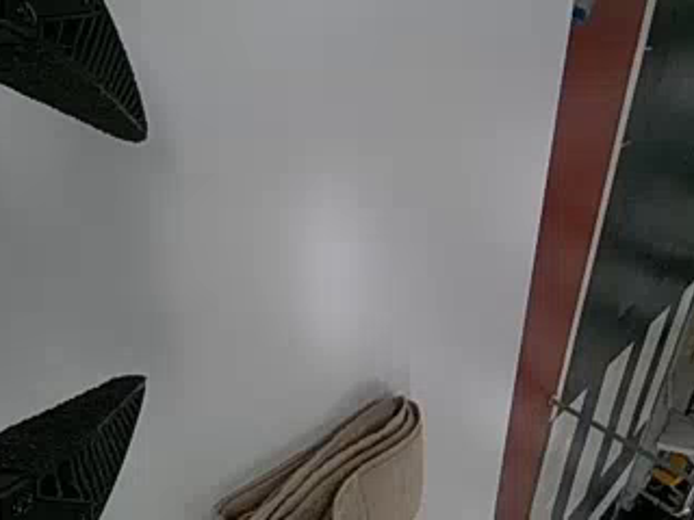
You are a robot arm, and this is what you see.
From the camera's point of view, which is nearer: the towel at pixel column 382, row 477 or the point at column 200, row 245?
The point at column 200, row 245.
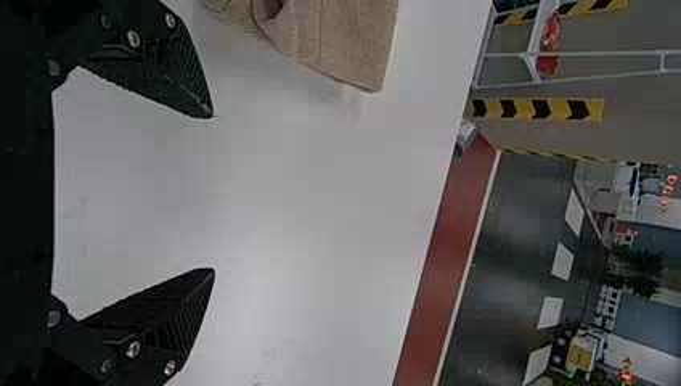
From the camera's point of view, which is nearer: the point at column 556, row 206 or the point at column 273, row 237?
The point at column 273, row 237.
